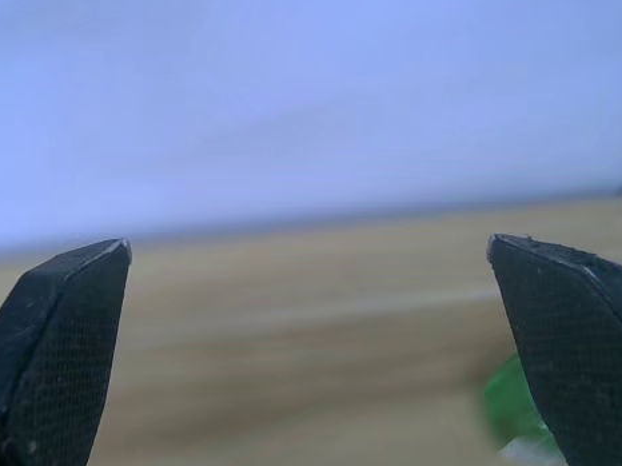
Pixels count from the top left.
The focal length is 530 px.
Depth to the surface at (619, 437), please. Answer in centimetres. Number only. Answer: 7.0
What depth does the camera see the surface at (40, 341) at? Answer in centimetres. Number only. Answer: 6.2
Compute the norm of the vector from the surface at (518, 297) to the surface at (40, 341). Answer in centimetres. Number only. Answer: 7.6
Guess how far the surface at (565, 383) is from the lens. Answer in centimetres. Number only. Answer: 8.0
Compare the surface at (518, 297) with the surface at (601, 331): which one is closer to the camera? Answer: surface at (601, 331)
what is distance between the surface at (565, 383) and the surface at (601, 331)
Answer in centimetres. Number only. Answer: 1.2
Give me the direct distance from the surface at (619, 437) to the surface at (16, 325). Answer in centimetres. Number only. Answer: 7.7
